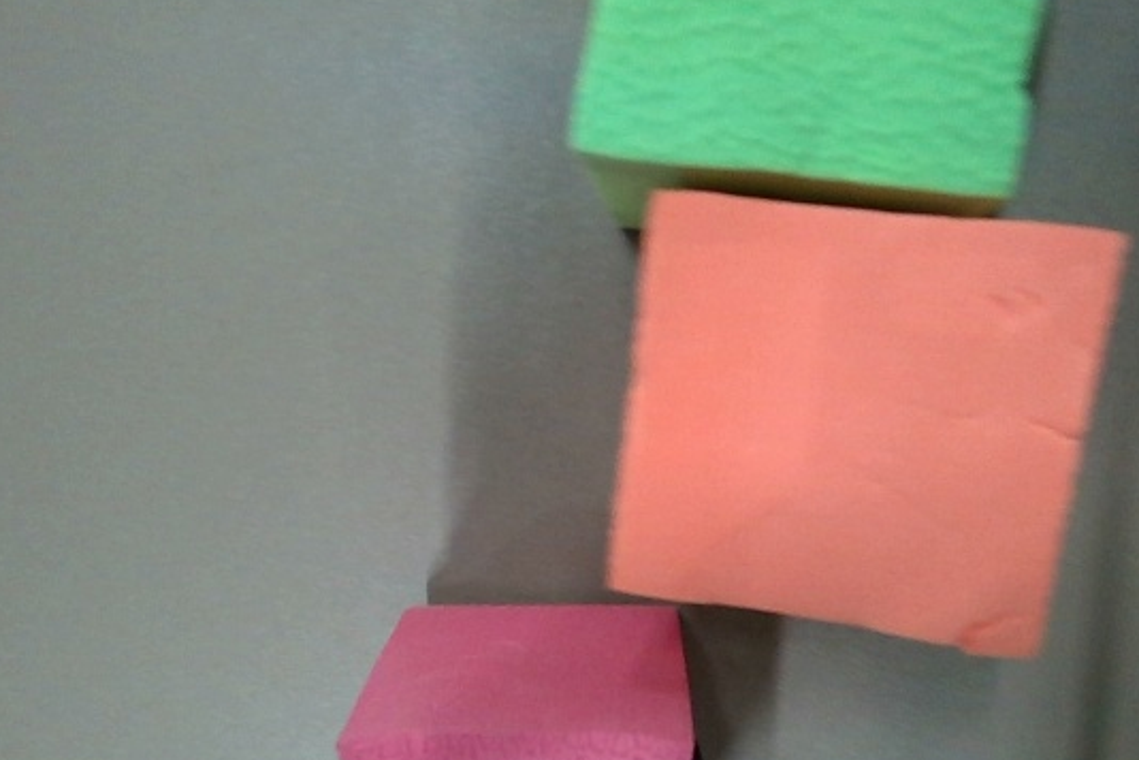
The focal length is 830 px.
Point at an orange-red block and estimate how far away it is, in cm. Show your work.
Position in the image: (862, 389)
Edge pixels: (629, 395), (1080, 445)
Size in the image = √((1080 - 629)² + (445 - 395)²) = 454 px
Physical size ≈ 6.2 cm
Distance = focal length · physical size / size in the image = 830 · 6.2 / 454 = 11.3 cm
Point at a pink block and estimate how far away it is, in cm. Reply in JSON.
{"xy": [517, 741], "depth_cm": 12.7}
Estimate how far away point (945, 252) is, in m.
0.11
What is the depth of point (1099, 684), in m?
0.18
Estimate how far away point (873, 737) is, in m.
0.18
